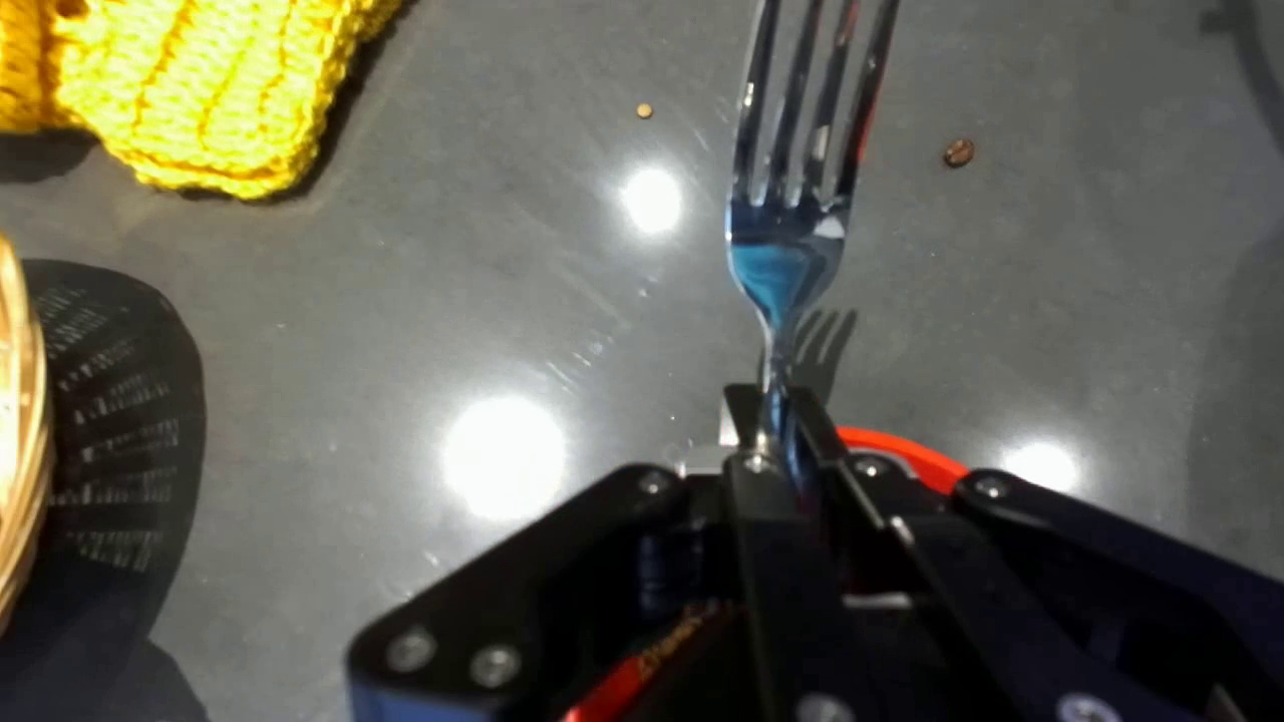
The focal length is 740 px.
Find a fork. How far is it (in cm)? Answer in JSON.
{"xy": [786, 227], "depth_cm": 14.8}
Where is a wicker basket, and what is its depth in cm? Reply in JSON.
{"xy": [28, 352], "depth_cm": 18.6}
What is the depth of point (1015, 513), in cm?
11.4
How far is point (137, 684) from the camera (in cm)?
23.5
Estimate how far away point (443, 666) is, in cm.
8.2
